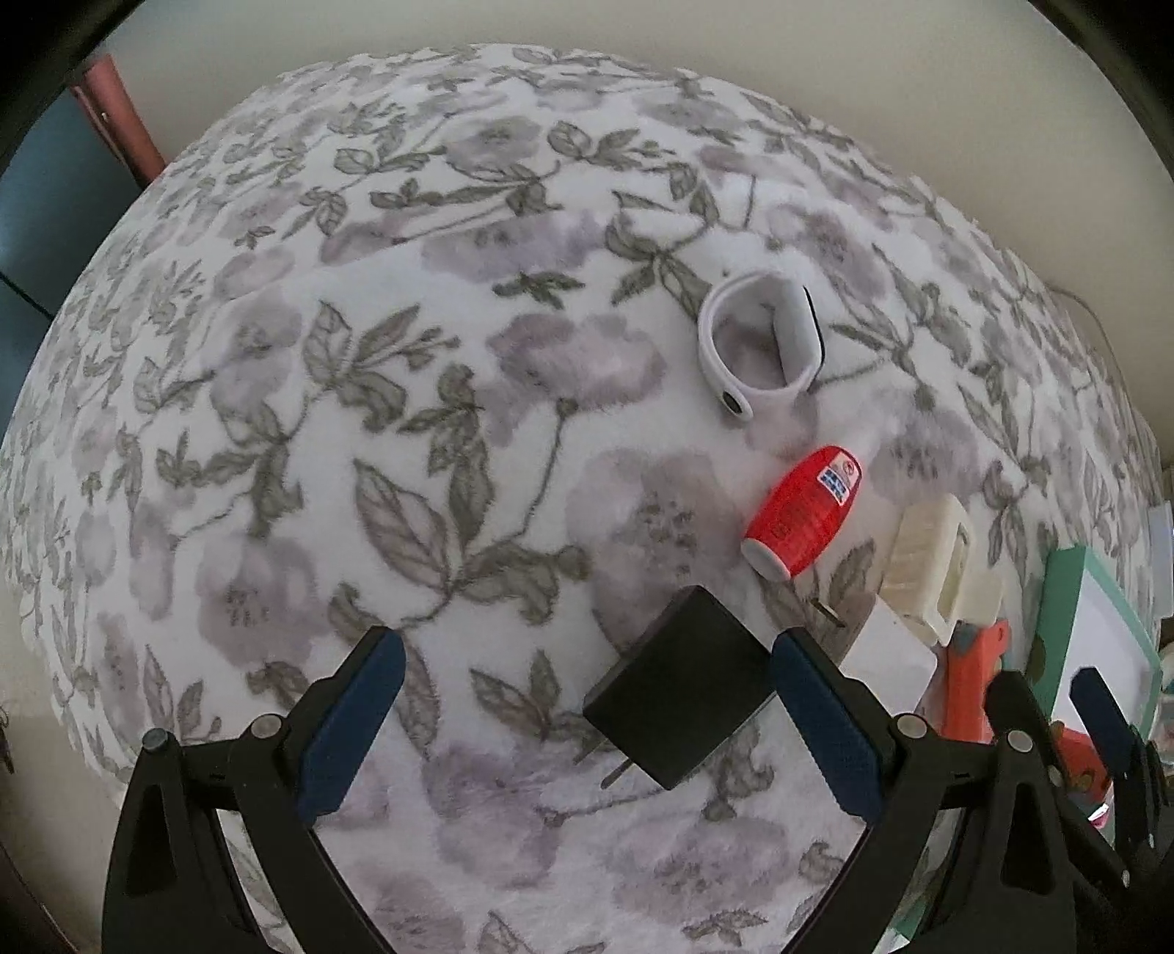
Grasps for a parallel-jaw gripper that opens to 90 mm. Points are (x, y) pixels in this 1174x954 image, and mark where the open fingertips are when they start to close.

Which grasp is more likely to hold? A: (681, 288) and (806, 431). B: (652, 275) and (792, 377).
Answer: A

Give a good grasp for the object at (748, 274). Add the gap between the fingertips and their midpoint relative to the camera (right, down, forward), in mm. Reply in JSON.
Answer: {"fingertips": [[699, 282], [793, 430]], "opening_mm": 75, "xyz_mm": [64, -61, 163]}

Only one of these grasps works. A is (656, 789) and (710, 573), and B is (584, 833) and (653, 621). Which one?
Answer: A

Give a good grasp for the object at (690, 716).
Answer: [[592, 760], [748, 602]]

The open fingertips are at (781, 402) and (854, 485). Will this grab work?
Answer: No

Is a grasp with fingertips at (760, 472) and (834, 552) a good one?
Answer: Yes

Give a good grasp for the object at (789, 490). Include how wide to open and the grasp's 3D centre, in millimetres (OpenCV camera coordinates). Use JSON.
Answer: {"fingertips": [[737, 478], [864, 511]], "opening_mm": 57, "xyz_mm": [82, -3, 154]}

